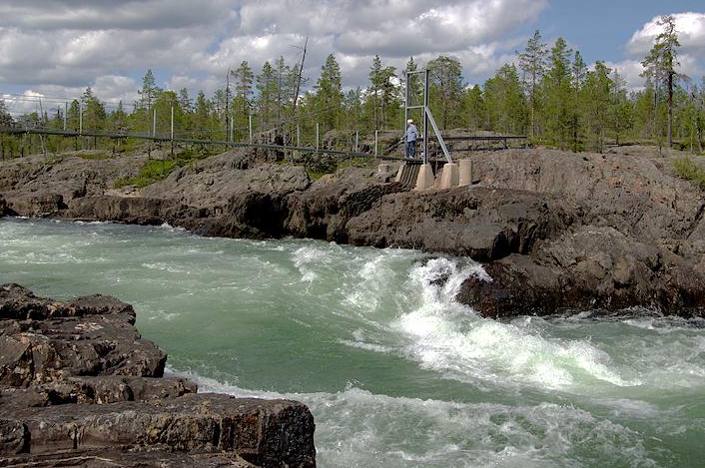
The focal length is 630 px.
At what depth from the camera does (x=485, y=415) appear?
8630 mm

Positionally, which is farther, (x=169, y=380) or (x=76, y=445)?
(x=169, y=380)

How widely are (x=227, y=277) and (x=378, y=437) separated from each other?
10.8m

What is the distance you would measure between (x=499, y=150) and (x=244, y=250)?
14109 millimetres

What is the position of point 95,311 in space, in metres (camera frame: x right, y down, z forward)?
(-3.40, 1.02, 8.46)

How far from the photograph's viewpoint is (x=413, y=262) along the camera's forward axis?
1823 cm

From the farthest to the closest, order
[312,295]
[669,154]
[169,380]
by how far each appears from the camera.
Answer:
[669,154]
[312,295]
[169,380]

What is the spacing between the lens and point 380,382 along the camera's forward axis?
1008 cm

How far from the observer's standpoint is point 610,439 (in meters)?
8.07

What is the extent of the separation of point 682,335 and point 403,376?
7.37 meters

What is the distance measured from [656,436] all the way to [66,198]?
45.4 m

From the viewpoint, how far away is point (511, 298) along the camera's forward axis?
52.1ft

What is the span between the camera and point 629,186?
2491 centimetres

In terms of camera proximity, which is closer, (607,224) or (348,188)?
(607,224)

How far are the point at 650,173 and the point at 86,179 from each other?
4457 centimetres

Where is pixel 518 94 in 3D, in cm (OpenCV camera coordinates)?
(1566, -1317, 5779)

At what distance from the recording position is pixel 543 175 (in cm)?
2706

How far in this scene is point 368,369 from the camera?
35.2 feet

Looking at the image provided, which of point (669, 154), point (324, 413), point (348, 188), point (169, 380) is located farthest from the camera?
point (669, 154)

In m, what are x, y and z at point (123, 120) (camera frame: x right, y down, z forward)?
(-28.50, -14.24, 78.45)

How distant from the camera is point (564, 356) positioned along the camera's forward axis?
1145 centimetres

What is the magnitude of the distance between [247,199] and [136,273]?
11585 millimetres

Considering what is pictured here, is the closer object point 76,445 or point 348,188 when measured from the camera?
point 76,445
